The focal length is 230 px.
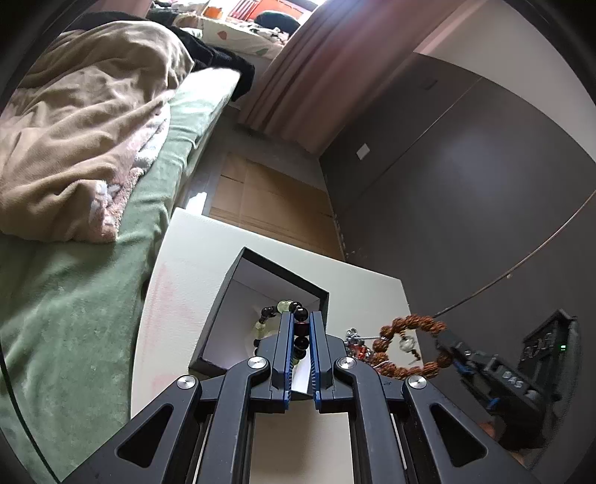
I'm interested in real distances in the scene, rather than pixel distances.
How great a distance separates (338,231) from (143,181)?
43.13 inches

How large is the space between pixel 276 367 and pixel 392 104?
1.496m

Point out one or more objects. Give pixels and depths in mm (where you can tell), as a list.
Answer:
- tan blanket [82, 130]
- white table [194, 261]: 236 mm
- open black box [224, 317]: 222 mm
- bed [75, 317]

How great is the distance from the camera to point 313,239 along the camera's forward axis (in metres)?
1.107

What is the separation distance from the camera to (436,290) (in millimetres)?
693

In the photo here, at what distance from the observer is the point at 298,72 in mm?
1049

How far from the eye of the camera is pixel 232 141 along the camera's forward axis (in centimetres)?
121.2

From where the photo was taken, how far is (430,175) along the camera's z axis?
0.804 meters

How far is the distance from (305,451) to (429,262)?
2.483 feet

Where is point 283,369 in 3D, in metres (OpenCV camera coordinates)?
(-0.006, 0.041, 0.079)

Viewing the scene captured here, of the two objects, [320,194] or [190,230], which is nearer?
[190,230]

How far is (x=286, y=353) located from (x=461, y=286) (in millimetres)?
746

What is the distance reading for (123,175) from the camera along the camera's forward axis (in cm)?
21.4

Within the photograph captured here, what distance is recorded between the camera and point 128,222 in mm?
214

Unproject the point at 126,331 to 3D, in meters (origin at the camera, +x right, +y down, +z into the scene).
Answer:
(-0.163, 0.069, 0.162)

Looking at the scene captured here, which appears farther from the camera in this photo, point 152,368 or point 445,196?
point 445,196

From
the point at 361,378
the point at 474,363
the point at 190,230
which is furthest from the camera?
the point at 190,230

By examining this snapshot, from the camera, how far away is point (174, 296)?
20.2 cm
